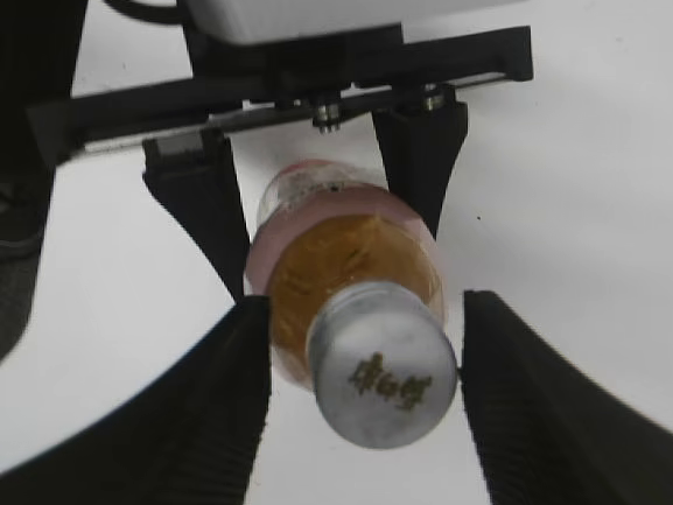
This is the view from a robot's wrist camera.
Q1. Could you estimate how far the cap near [381, 380] is from the fingertips of the gripper? Reply in plain English.
A1. I estimate 2.1 centimeters.

